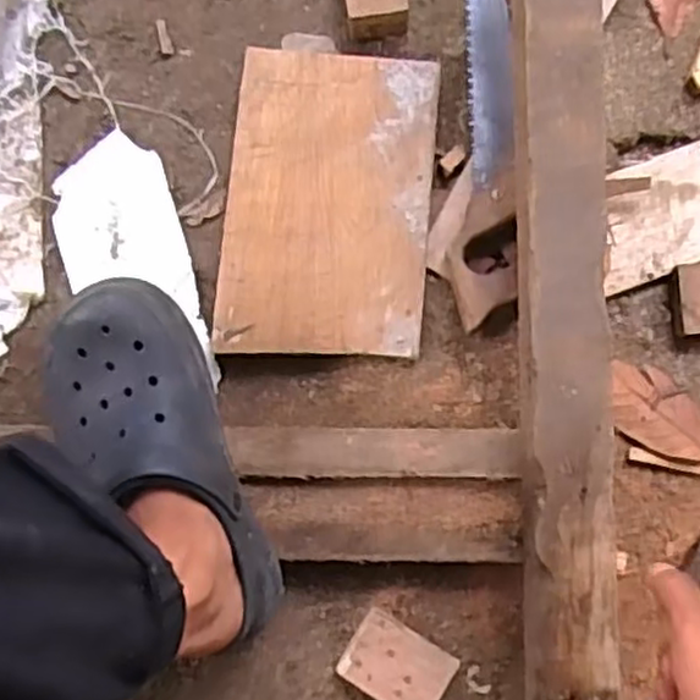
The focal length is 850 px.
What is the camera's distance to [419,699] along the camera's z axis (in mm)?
631

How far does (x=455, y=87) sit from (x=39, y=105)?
36.2 centimetres

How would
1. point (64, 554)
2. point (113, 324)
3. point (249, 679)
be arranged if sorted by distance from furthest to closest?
point (249, 679) → point (113, 324) → point (64, 554)

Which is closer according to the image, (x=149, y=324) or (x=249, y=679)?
(x=149, y=324)

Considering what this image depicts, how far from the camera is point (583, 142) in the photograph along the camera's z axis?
60.9cm

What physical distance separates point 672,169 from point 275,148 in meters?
0.346

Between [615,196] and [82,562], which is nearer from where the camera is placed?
[82,562]

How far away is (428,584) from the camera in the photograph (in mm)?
668

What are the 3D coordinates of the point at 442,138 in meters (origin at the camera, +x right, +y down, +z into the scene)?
(0.082, -0.185, 0.745)

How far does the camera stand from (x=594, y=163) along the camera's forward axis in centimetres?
61.0

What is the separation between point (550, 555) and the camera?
1.929ft

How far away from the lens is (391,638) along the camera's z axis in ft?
2.103

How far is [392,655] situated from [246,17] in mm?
563

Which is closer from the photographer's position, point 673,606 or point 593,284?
point 673,606

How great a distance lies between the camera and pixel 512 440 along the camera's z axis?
634 millimetres

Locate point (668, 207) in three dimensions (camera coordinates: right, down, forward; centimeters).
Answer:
(27.8, -12.4, 73.2)

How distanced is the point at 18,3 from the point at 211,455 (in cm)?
45.2

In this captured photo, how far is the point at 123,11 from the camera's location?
0.772m

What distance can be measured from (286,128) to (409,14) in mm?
155

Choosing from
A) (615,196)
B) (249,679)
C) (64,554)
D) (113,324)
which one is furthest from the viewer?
(615,196)

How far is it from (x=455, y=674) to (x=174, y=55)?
576mm

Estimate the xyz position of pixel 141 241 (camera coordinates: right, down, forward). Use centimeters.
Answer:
(-17.7, -9.2, 73.0)

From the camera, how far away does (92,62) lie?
75.6 cm
